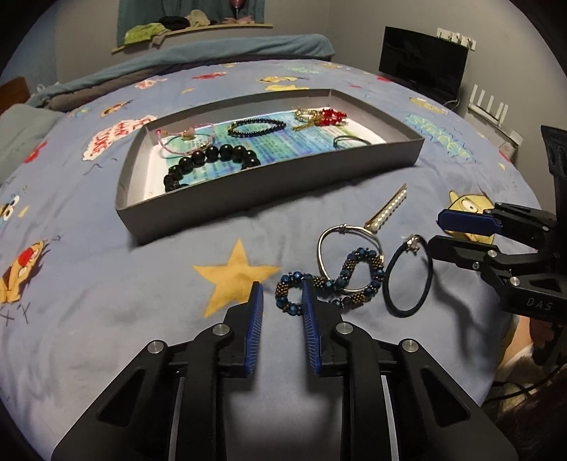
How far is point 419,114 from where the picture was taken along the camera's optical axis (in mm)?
374

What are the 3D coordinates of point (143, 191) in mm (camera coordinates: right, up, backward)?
(-132, 40, -172)

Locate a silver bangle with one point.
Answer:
(321, 245)

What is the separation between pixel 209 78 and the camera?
0.55m

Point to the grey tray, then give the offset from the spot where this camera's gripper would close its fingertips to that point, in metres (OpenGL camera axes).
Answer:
[269,188], offset (-0.010, 0.067, -0.020)

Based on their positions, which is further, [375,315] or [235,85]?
[235,85]

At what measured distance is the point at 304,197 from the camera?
0.539 ft

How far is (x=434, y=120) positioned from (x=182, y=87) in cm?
67.6

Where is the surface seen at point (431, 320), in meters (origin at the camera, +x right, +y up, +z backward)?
(0.100, -0.058, -0.114)

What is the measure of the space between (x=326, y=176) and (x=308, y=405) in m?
0.16

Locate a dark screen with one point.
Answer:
(421, 67)

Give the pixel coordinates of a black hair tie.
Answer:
(407, 280)

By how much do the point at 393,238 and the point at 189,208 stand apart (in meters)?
0.14

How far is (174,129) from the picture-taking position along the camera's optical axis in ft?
0.79

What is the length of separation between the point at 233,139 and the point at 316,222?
0.16 meters

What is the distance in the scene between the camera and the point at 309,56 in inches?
37.02

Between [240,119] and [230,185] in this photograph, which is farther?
[240,119]

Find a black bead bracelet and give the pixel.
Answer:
[212,160]

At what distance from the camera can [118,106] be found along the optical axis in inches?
16.58

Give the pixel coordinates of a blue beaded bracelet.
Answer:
[354,270]

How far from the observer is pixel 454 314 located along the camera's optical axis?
0.12 meters

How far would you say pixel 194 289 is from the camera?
0.12 meters

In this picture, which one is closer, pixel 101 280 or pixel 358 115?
pixel 101 280
